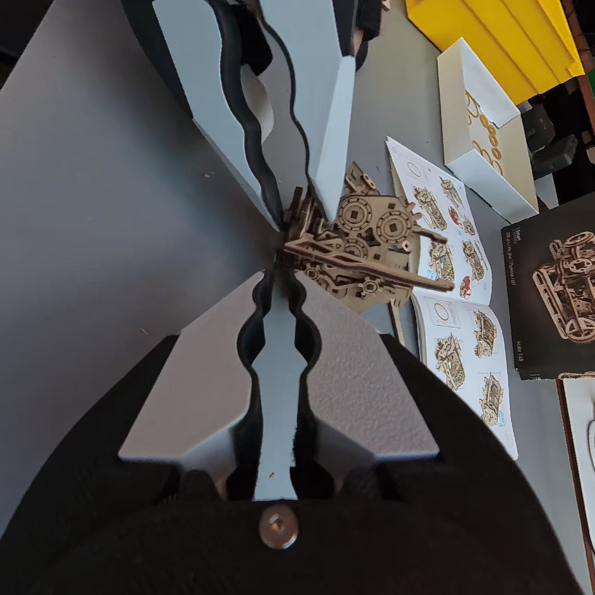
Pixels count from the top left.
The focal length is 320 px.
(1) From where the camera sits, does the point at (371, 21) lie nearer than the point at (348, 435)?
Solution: no
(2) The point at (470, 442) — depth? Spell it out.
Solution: seven centimetres
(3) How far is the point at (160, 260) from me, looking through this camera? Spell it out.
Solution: sixteen centimetres
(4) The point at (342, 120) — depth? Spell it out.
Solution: thirteen centimetres
